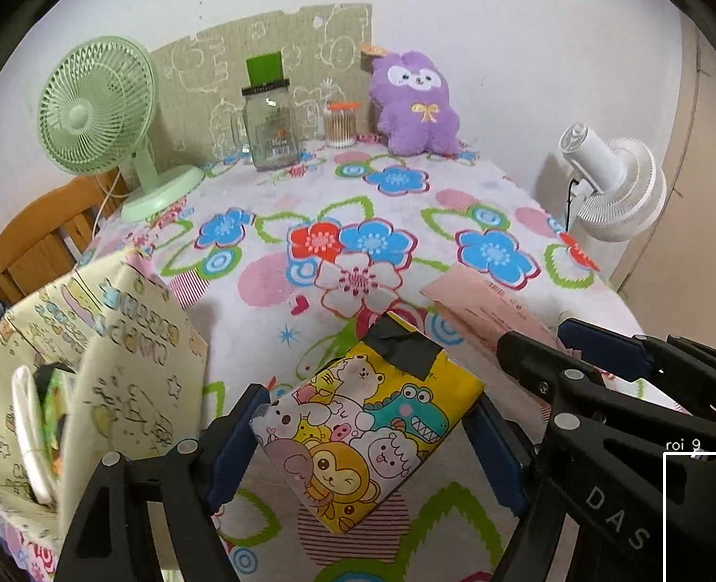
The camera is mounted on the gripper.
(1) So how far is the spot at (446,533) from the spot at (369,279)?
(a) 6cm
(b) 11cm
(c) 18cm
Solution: c
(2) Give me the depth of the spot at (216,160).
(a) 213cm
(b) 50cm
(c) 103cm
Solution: b
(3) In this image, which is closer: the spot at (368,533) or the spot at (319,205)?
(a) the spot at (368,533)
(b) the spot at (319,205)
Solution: a
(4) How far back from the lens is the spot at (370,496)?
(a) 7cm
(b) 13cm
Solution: a
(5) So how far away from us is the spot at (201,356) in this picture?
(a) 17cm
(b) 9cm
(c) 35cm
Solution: a
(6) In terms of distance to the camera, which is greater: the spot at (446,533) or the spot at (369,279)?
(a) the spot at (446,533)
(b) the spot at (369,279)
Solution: b
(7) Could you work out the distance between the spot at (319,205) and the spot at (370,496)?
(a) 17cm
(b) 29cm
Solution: b
